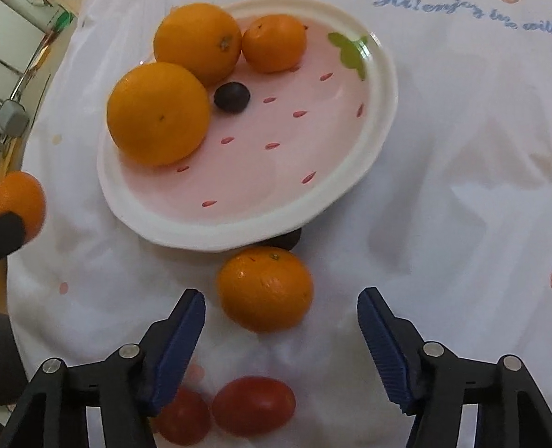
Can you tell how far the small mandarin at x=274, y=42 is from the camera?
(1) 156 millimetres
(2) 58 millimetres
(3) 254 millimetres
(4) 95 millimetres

(1)

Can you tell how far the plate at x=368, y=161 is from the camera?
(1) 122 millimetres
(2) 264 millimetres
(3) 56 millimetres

(1)

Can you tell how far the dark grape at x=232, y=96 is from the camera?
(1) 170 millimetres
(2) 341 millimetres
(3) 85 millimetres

(1)

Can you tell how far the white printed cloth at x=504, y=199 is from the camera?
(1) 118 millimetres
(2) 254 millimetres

(1)

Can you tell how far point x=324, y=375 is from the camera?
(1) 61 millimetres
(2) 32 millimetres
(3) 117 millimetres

(3)

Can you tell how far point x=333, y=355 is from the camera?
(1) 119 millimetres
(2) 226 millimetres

(1)

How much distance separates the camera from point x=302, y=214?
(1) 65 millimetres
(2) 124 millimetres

(2)

